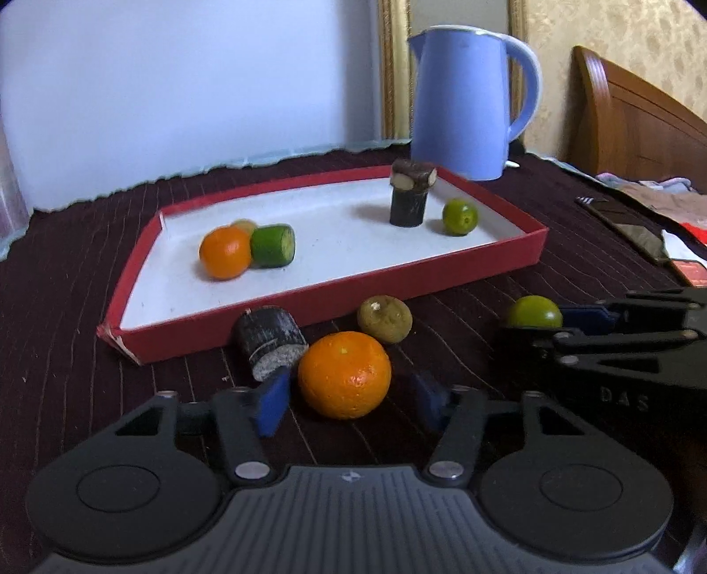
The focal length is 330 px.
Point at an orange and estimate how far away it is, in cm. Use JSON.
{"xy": [344, 371], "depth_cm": 13.1}
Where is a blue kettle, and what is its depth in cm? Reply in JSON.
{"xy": [462, 128], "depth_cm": 39.9}
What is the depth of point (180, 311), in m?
0.215
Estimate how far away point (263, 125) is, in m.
0.769
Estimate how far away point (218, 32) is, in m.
0.592
